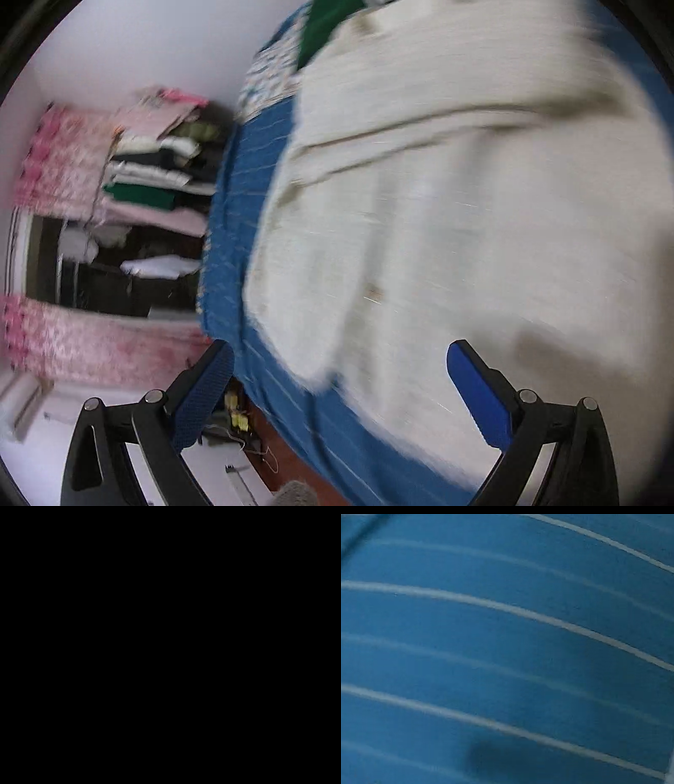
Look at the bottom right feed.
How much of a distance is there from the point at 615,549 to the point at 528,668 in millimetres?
103

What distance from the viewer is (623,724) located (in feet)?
0.588

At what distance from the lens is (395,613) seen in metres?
0.185

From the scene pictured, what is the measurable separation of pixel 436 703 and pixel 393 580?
8.3 cm

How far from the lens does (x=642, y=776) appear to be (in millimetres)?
174

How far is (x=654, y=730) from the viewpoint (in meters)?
0.180

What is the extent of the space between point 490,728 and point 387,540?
0.465 feet

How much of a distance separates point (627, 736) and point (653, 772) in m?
0.032

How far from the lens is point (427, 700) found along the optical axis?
176 mm

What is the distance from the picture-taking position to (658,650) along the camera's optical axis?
0.621 feet

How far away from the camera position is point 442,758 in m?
0.170

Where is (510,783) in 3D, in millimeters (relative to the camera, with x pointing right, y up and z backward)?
(3, -76, -169)

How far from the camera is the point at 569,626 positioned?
7.40 inches

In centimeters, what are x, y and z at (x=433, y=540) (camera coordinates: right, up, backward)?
(-4.7, 7.3, -19.5)

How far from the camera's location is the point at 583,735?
0.176 meters

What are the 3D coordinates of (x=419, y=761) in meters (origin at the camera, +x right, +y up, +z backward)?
(-0.051, -0.064, -0.169)

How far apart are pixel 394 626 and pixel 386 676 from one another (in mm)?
31

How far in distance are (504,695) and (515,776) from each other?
48mm
